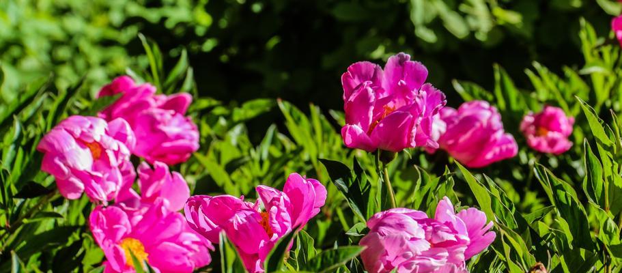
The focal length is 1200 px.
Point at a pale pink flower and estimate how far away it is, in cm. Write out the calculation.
Location: (153, 120)
Edges: (108, 84), (192, 152)
Apparent span = sqrt((192 - 108)**2 + (152 - 84)**2) = 108 px
Physical span ~ 14.6 cm
Depth = focal length * physical span / apparent span = 1200 * 14.6 / 108 = 162.2 cm
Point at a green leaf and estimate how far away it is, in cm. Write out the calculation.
Location: (566, 207)
Edges: (539, 164), (590, 249)
Apparent span = sqrt((590 - 539)**2 + (249 - 164)**2) = 99 px
Physical span ~ 10.4 cm
Depth = focal length * physical span / apparent span = 1200 * 10.4 / 99 = 126.1 cm
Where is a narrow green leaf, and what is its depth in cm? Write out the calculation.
Location: (478, 192)
Edges: (457, 162), (493, 218)
Apparent span = sqrt((493 - 457)**2 + (218 - 162)**2) = 67 px
Physical span ~ 6.9 cm
Depth = focal length * physical span / apparent span = 1200 * 6.9 / 67 = 123.6 cm
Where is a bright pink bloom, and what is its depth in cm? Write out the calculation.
Location: (389, 105)
Edges: (344, 108), (444, 102)
Apparent span = sqrt((444 - 344)**2 + (108 - 102)**2) = 100 px
Physical span ~ 10.3 cm
Depth = focal length * physical span / apparent span = 1200 * 10.3 / 100 = 123.6 cm
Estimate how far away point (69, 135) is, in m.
1.439
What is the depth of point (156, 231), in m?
1.381
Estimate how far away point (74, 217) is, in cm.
159.6
